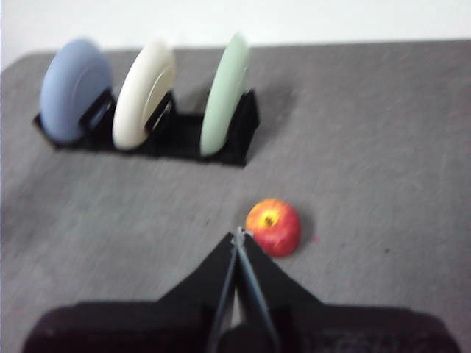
The TCP must translate sideways to align with the apple at <274, 226>, by 4.2 centimetres right.
The scene depth at the apple at <274, 226> is 40.5 centimetres.
